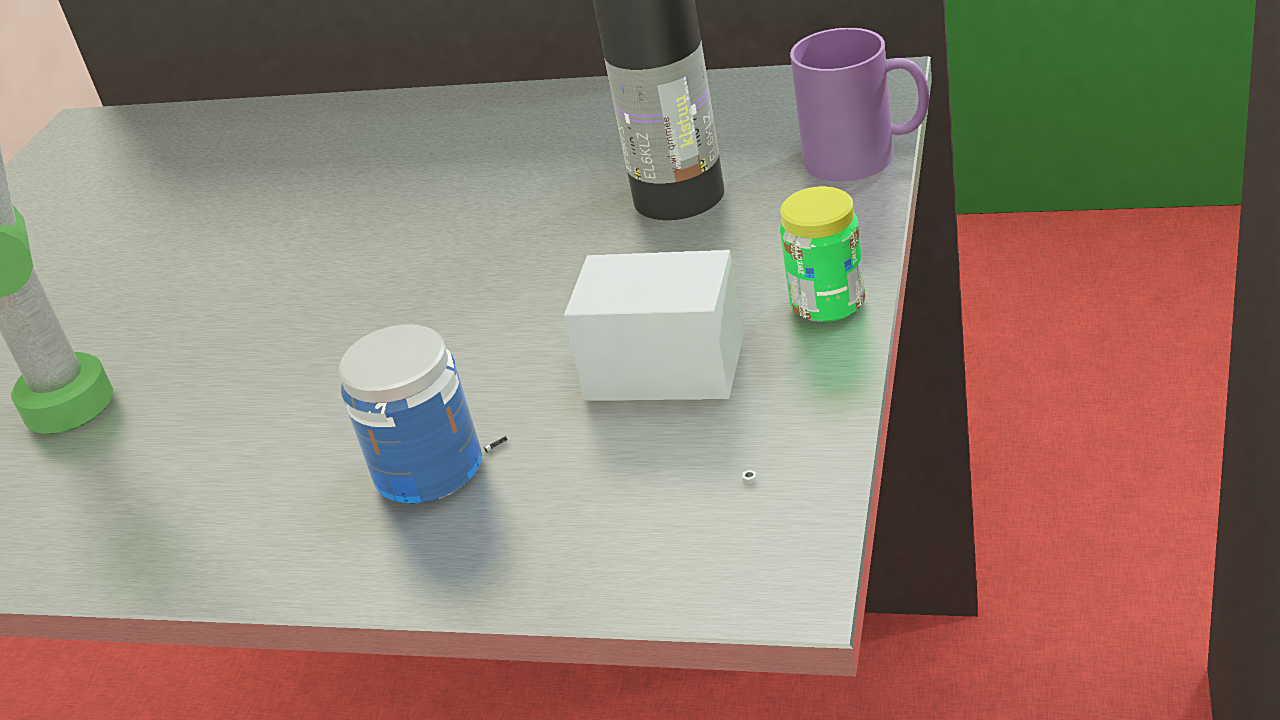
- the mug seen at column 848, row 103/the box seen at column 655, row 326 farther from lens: the mug
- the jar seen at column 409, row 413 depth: 1096 millimeters
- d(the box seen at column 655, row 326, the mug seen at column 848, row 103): 346 millimeters
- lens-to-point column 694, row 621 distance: 1006 millimeters
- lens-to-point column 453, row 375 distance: 1118 millimeters
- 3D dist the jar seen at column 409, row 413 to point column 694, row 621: 258 millimeters
